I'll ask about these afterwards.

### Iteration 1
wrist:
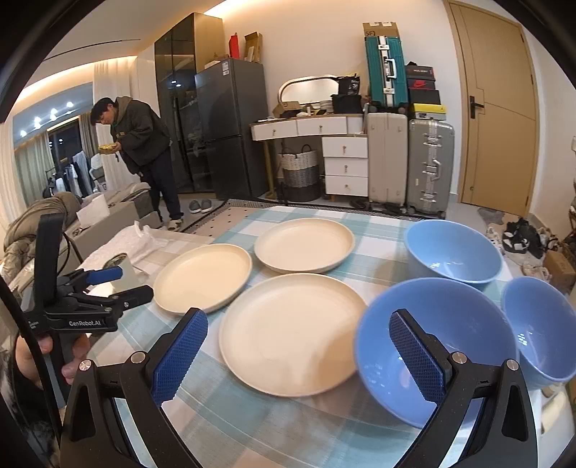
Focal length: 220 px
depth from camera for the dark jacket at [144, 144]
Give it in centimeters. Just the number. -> 148
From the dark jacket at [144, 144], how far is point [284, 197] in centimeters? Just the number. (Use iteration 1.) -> 153

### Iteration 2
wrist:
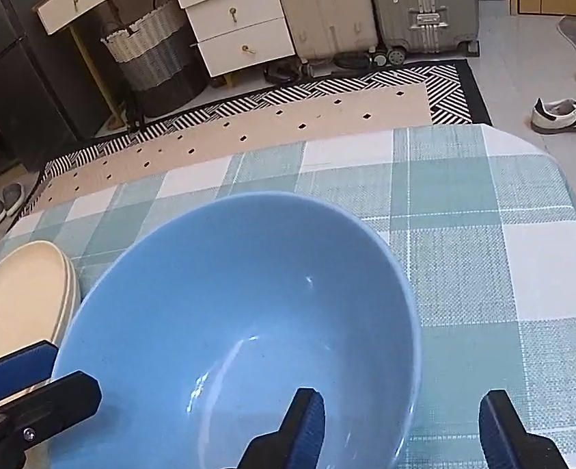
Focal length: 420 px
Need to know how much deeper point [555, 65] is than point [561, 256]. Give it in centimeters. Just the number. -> 104
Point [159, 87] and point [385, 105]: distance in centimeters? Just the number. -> 107
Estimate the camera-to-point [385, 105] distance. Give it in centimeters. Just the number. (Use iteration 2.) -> 132

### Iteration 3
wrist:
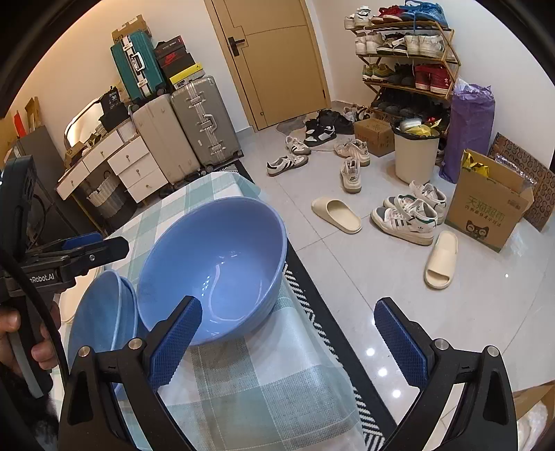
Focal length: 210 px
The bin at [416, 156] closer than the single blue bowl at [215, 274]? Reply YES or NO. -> NO
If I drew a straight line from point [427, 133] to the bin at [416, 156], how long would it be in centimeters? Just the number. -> 14
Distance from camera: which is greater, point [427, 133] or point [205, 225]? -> point [427, 133]
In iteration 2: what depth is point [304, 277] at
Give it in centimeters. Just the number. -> 22

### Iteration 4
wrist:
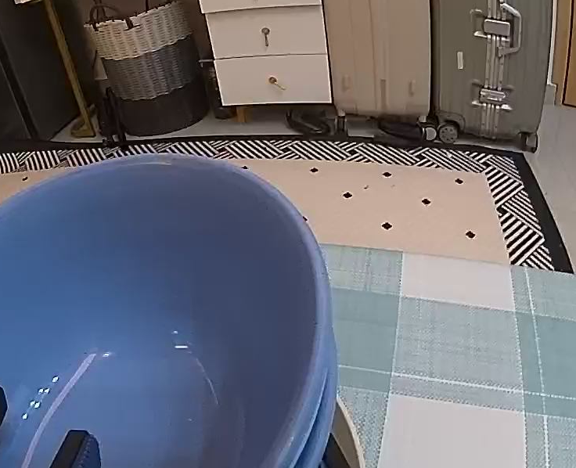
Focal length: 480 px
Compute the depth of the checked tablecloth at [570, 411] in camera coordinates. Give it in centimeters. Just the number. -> 24
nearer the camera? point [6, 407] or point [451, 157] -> point [6, 407]
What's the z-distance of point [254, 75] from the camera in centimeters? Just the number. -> 159
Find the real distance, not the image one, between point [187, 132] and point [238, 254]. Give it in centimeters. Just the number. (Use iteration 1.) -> 274
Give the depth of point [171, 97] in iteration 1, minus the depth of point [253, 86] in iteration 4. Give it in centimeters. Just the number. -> 47
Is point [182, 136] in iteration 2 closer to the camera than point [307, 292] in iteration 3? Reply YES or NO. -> NO
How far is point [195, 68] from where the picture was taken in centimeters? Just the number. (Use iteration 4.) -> 173
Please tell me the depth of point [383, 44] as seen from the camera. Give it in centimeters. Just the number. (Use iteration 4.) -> 142
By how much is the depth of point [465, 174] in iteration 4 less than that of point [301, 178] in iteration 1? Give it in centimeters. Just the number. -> 64
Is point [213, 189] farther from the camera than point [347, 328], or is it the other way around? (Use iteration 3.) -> point [347, 328]
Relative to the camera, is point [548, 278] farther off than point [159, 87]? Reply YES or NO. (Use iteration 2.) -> NO
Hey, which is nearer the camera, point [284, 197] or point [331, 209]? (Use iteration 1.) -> point [331, 209]
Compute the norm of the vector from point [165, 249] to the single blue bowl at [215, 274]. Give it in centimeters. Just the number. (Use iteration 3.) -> 8
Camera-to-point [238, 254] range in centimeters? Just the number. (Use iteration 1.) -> 46
